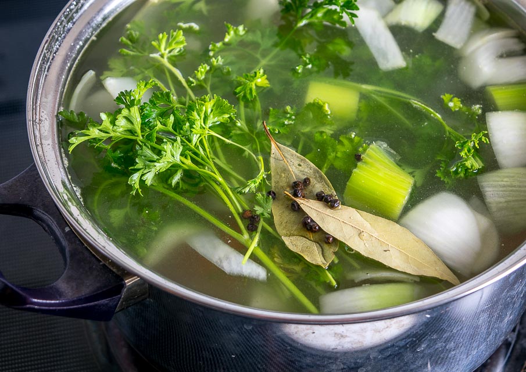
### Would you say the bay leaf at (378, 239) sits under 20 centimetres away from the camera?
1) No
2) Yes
1

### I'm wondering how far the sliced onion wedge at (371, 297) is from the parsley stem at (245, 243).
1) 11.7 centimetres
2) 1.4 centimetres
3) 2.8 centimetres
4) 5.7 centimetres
4

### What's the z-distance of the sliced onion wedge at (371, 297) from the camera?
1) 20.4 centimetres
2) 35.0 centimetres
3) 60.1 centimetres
2

